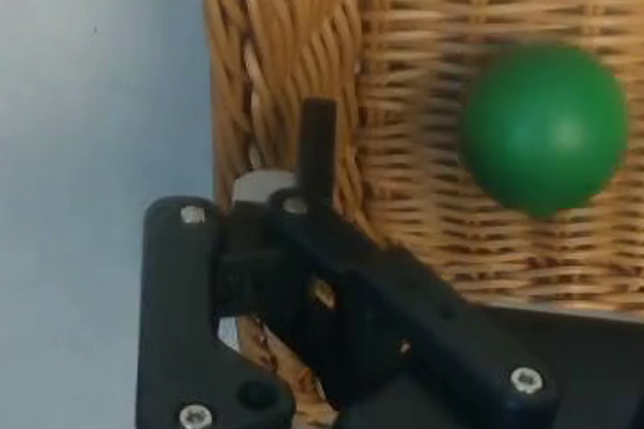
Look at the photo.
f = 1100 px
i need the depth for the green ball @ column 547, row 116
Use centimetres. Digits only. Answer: 27.4
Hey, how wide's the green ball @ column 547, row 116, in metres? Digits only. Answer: 0.044
